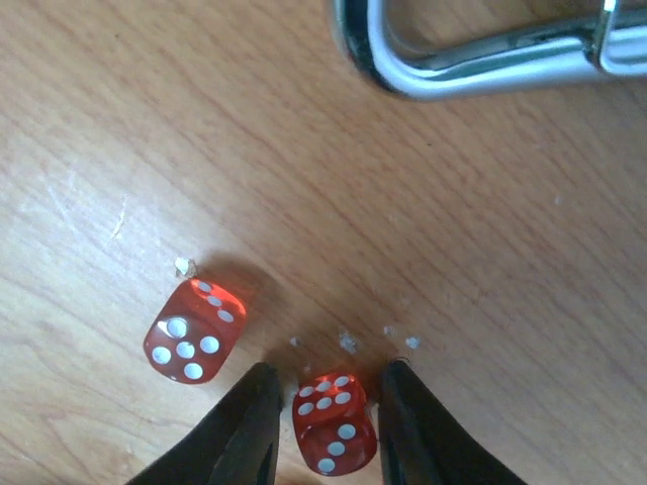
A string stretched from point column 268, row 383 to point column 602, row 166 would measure 8 cm.
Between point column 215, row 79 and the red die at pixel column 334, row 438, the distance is 8 cm.
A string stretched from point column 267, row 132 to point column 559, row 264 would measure 7 cm.
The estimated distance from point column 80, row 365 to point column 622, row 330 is 13 cm.
